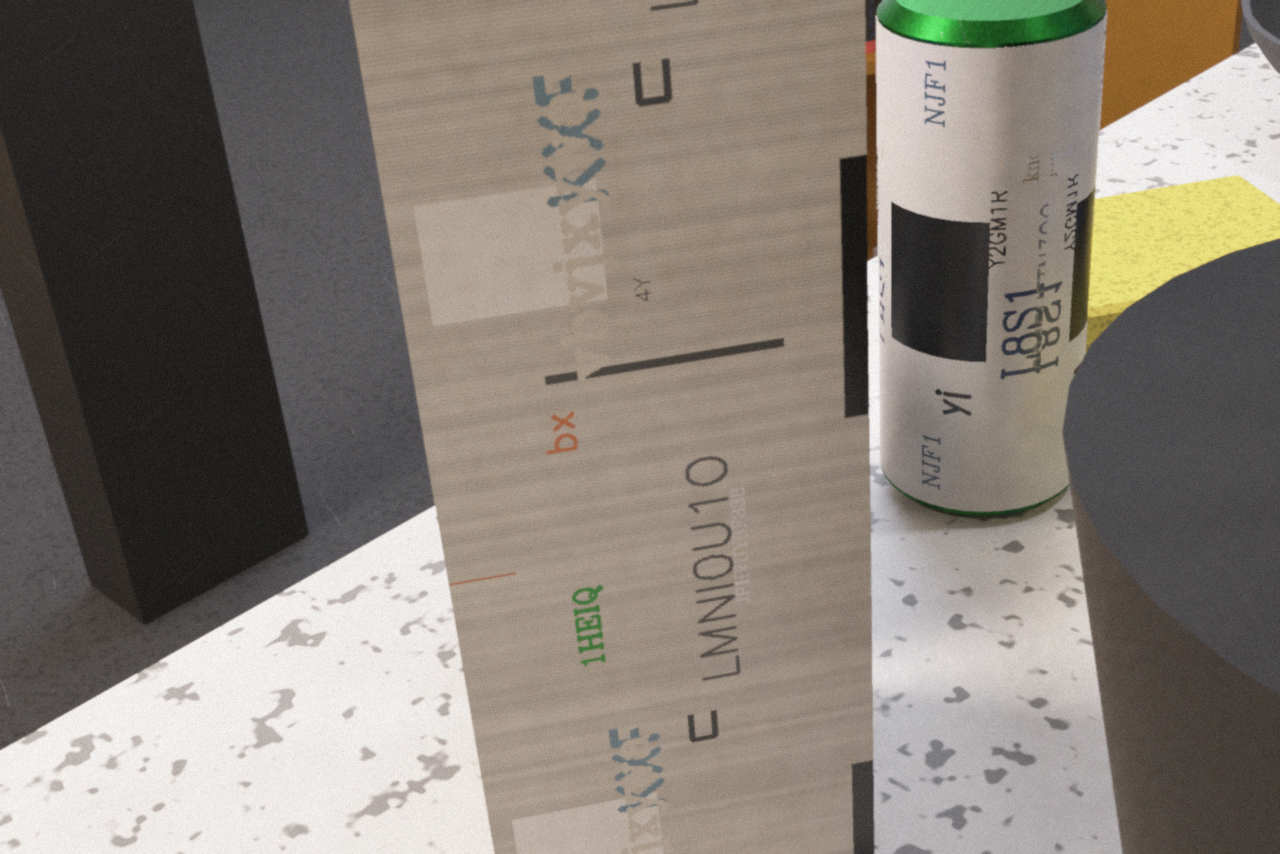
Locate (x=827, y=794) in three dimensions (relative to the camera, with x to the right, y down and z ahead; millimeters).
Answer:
(35, 68, 311)

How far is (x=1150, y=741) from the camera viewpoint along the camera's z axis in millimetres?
212

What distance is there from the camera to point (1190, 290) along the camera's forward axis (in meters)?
0.26

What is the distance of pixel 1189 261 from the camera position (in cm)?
50.9

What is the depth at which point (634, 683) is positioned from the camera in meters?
0.29

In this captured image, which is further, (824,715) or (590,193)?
(824,715)

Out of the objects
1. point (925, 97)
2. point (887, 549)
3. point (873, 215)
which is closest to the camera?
point (925, 97)

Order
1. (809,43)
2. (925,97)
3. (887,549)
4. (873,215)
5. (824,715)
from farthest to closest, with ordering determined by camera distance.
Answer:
(873,215) > (887,549) > (925,97) > (824,715) > (809,43)

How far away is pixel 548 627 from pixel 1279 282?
128 millimetres

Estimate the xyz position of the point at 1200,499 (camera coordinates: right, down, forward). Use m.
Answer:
(0.070, 0.009, 0.210)

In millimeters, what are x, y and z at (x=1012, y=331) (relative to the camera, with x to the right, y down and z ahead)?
(91, -23, 412)

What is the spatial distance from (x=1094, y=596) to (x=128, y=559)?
1589 mm

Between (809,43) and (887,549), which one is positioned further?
(887,549)

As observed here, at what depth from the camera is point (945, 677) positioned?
391 millimetres

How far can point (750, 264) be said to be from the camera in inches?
10.00

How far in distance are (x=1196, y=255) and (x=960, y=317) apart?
0.451 ft

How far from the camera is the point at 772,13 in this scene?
9.27 inches

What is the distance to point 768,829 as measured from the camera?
313mm

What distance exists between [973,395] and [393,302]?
1979mm

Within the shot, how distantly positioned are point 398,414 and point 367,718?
1.70 m

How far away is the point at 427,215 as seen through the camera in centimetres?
24.1

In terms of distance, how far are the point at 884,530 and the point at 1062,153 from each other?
0.11 metres

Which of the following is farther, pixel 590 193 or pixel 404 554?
pixel 404 554
